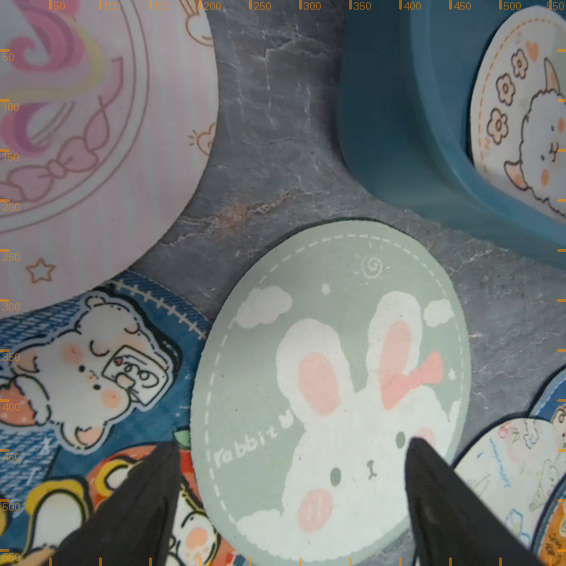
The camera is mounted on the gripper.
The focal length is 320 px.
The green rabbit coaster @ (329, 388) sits 3 in from the gripper's fingertips.
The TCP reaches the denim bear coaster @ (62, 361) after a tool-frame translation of 3 in left, 0 in up and 1 in forward.
